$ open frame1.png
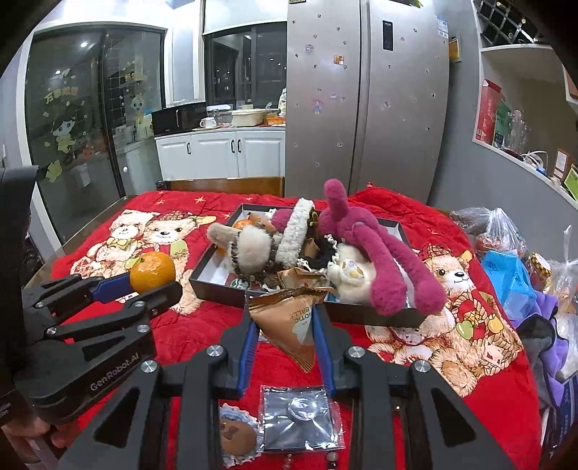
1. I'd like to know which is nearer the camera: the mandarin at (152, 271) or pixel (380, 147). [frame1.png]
the mandarin at (152, 271)
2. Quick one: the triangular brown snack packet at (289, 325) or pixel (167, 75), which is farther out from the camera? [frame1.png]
pixel (167, 75)
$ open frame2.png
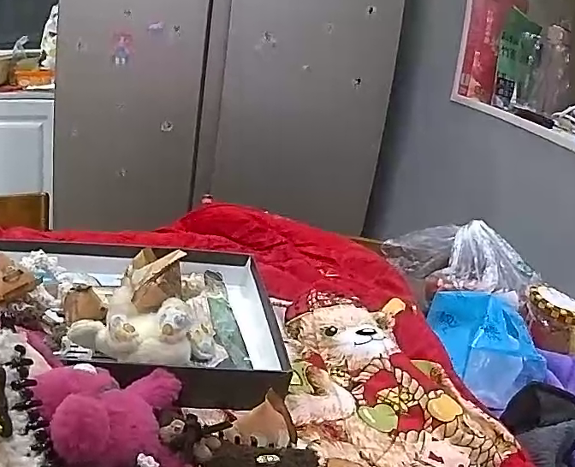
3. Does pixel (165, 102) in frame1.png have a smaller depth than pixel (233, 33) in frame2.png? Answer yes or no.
no
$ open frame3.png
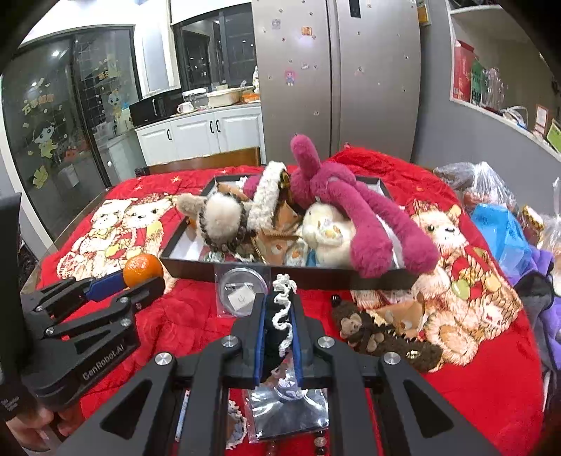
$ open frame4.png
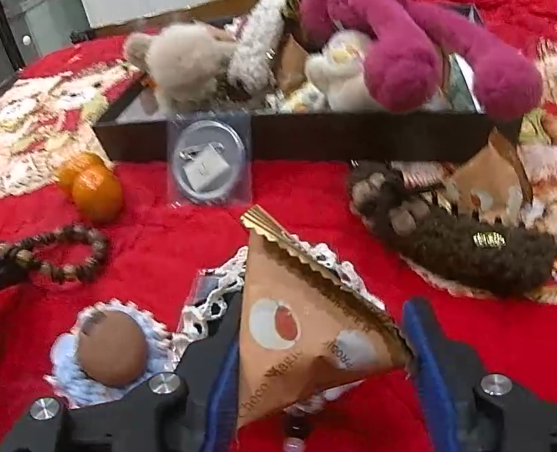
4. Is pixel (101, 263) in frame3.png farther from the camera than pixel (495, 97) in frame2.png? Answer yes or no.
no
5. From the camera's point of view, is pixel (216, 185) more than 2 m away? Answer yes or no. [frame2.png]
no
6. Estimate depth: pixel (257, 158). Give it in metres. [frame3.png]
about 0.557 m
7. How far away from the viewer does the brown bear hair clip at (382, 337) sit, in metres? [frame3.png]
about 0.161 m
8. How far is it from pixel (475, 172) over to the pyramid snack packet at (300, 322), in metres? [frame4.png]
about 0.144 m
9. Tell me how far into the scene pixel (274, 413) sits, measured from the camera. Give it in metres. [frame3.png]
about 0.139 m
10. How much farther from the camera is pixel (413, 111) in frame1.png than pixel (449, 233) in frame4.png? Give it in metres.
0.686 m
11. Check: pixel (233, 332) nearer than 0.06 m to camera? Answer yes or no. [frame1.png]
no
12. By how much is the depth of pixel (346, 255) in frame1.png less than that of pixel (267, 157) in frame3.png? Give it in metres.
0.980 m
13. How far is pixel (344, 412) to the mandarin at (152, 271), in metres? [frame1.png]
about 0.216 m
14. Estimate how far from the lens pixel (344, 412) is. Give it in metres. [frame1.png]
about 0.172 m
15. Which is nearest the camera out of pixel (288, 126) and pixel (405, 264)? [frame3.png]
pixel (405, 264)
